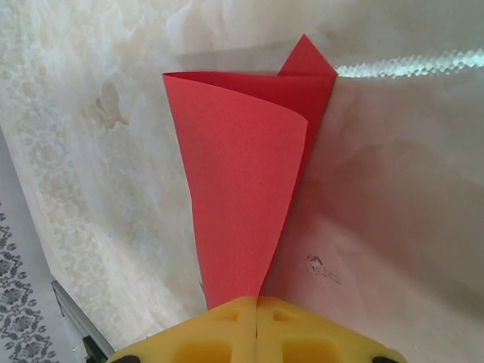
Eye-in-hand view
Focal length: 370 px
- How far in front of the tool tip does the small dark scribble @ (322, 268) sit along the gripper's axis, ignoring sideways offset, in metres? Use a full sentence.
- The small dark scribble @ (322, 268) lies ahead of the gripper tips, along the gripper axis, by 0.027 metres.
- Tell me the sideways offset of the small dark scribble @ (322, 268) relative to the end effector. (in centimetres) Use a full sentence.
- Seen from the wrist camera, the small dark scribble @ (322, 268) is offset from the fingertips by 2.1 centimetres to the right.
